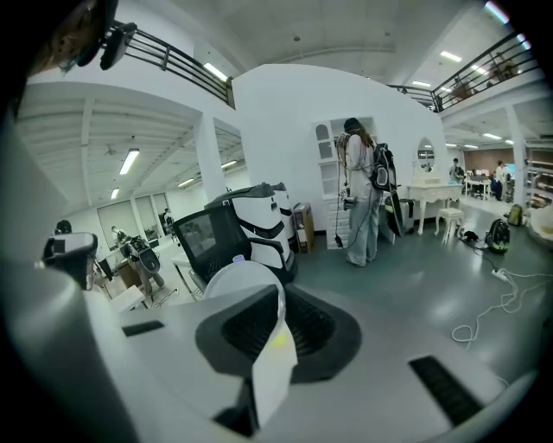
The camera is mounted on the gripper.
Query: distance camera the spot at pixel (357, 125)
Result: 946 mm
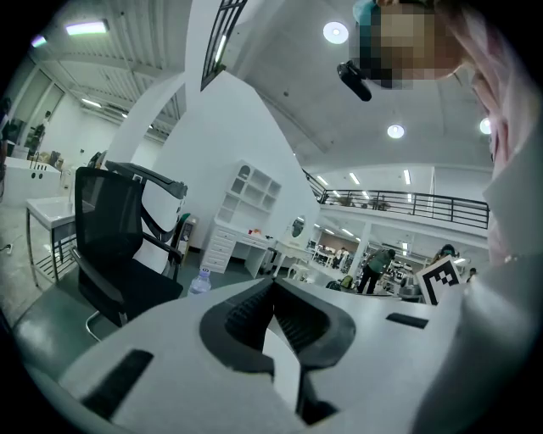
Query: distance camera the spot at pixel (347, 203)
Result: 5147 mm
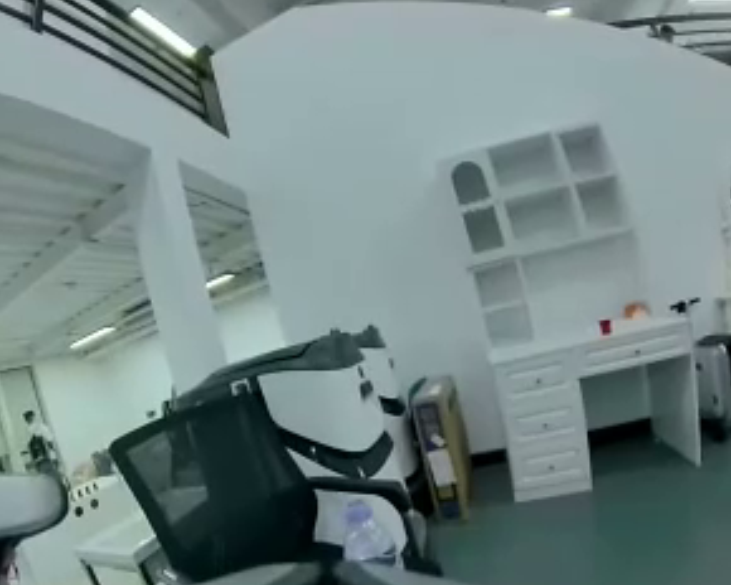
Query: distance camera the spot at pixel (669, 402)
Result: 1749 mm
